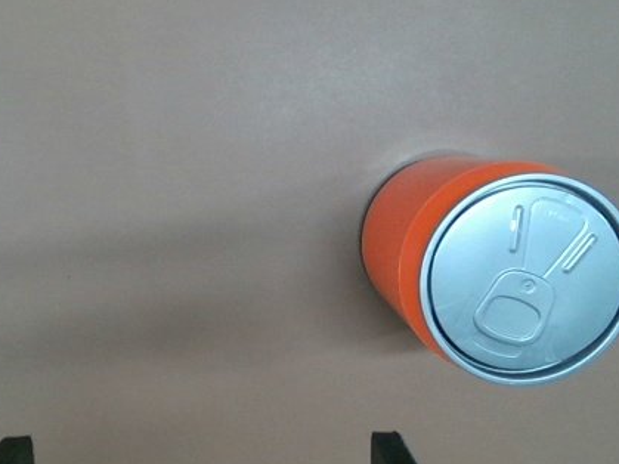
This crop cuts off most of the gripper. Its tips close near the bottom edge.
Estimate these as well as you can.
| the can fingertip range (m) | 0.35 |
